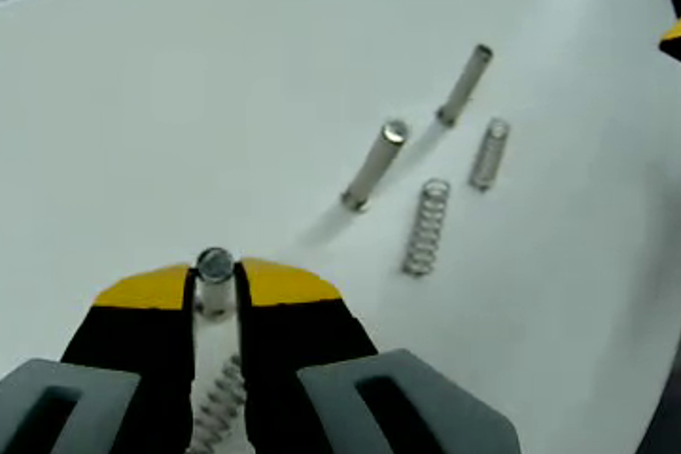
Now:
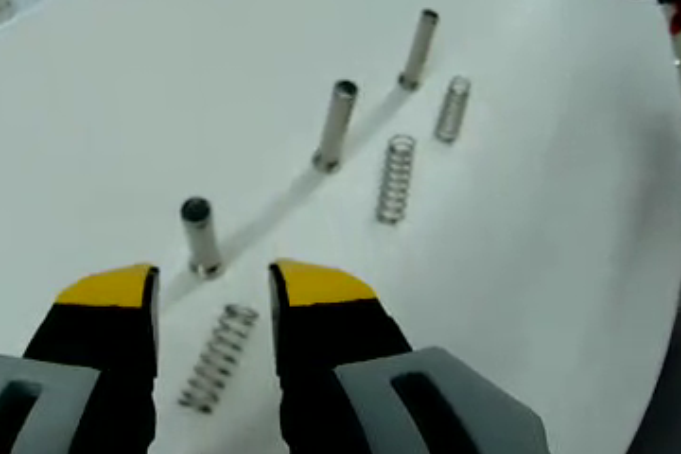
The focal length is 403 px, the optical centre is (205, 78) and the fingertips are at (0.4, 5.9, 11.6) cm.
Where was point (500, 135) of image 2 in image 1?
[532, 186]
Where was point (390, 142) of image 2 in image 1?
[424, 186]
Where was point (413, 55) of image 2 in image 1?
[457, 91]
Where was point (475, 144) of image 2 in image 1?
[508, 194]
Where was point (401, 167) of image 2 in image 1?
[434, 215]
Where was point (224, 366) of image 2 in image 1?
[232, 407]
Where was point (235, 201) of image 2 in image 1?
[254, 233]
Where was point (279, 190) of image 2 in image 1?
[303, 225]
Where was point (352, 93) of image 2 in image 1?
[401, 136]
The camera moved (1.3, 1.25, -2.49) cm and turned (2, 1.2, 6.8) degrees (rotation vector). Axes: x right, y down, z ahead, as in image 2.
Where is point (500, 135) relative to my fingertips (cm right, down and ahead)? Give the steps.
In image 1: (532, 186)
Lens distortion: too large to triangulate
Estimated depth ~ 21.1 cm
Right of the camera ~ 19.3 cm
Down from the camera ~ 3.8 cm
From the fingertips = (right, down, depth) - fingertips = (19.3, 3.8, 21.1) - (0.4, 5.9, 11.6) = (18.9, -2.1, 9.5) cm
Between the fingers? no
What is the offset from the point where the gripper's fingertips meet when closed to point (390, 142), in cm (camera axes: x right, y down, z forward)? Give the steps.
In image 1: (424, 186)
Lens distortion: too large to triangulate
Estimated depth ~ 20.9 cm
Right of the camera ~ 10.5 cm
Down from the camera ~ 3.7 cm
From the fingertips = (right, down, depth) - fingertips = (10.5, 3.7, 20.9) - (0.4, 5.9, 11.6) = (10.1, -2.2, 9.3) cm
Between the fingers? no
